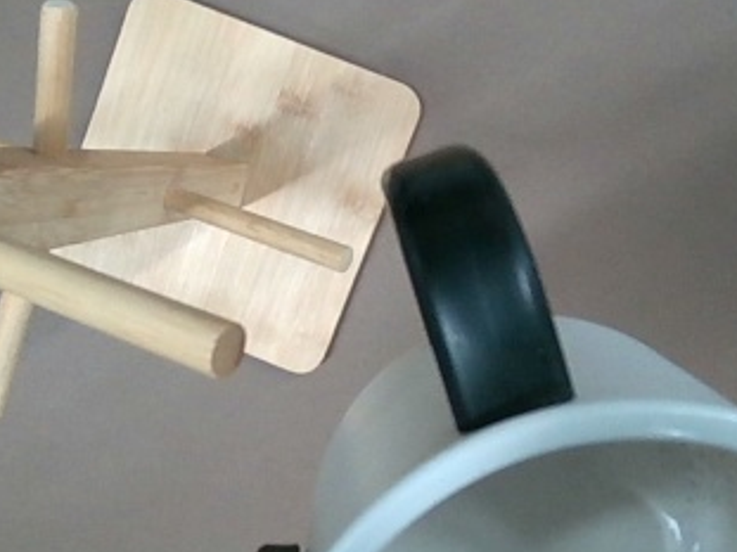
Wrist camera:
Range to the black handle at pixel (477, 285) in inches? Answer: around 4.7 inches
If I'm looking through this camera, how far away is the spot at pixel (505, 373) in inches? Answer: around 4.7 inches
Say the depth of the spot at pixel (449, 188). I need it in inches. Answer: around 4.9 inches
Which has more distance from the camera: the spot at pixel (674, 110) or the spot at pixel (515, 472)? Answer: the spot at pixel (674, 110)
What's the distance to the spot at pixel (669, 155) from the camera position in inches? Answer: around 18.3 inches
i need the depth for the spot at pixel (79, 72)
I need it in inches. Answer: around 19.4 inches
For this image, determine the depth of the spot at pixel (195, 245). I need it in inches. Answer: around 19.1 inches
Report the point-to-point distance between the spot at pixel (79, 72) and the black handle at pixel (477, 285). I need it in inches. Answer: around 16.7 inches
